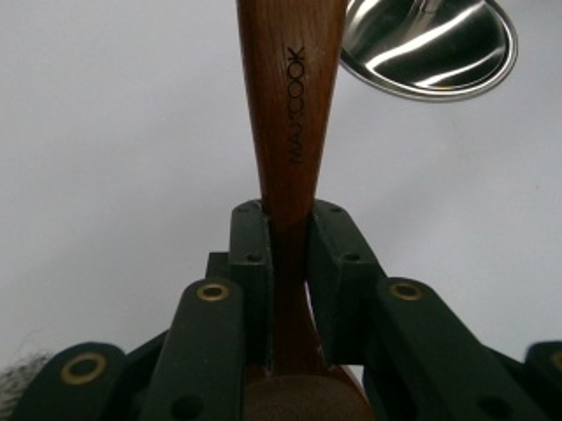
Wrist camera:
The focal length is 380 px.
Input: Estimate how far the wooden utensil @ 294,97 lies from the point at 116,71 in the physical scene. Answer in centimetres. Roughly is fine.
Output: 23
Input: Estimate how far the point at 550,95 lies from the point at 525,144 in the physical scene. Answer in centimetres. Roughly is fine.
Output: 5
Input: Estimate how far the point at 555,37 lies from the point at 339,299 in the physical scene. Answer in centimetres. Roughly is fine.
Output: 34
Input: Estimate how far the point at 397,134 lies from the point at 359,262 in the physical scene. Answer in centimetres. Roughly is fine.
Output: 20
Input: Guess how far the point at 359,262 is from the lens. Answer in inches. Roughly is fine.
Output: 3
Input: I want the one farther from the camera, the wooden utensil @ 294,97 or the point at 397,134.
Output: point at 397,134
